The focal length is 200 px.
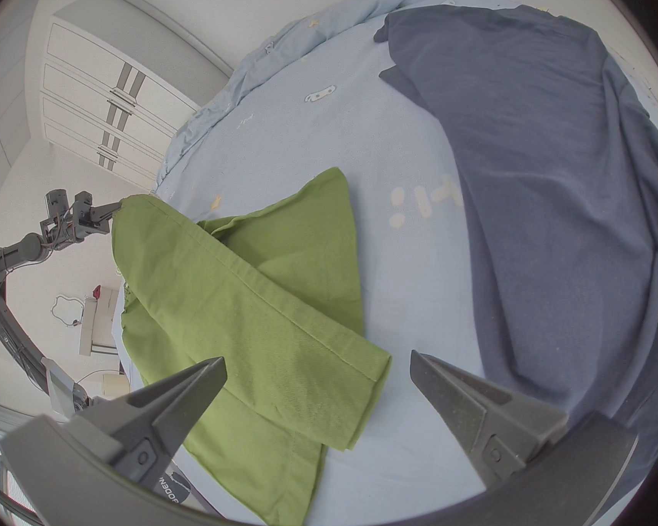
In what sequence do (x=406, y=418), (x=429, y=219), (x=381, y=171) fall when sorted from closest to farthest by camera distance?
(x=406, y=418)
(x=429, y=219)
(x=381, y=171)

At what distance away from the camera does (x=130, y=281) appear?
0.187 metres

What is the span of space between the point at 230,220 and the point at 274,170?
0.268ft

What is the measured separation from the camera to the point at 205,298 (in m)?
0.158

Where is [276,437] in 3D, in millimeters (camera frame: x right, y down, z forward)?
(-35, 125, 111)

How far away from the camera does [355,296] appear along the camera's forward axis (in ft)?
0.393

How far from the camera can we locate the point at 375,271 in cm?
12.4

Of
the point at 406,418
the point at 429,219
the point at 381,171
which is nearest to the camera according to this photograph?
the point at 406,418

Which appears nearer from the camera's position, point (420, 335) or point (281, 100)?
point (420, 335)

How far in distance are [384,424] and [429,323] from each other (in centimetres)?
6.2

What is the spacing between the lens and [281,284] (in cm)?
14.8

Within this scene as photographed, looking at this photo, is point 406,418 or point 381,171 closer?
point 406,418

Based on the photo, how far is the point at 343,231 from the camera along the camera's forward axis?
0.447 ft

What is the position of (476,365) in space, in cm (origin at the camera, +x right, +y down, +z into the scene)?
(7.5, 5.1, 8.1)

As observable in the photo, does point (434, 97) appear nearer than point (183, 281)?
Yes

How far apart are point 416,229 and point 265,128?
1.034ft

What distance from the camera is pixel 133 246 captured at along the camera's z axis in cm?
20.0

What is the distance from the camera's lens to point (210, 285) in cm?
16.2

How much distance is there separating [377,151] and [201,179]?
42.2 centimetres

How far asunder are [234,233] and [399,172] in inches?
7.07

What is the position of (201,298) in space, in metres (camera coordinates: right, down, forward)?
(-0.117, 0.033, 0.160)

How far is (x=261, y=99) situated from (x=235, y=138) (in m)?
0.131

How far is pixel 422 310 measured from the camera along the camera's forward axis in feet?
0.341
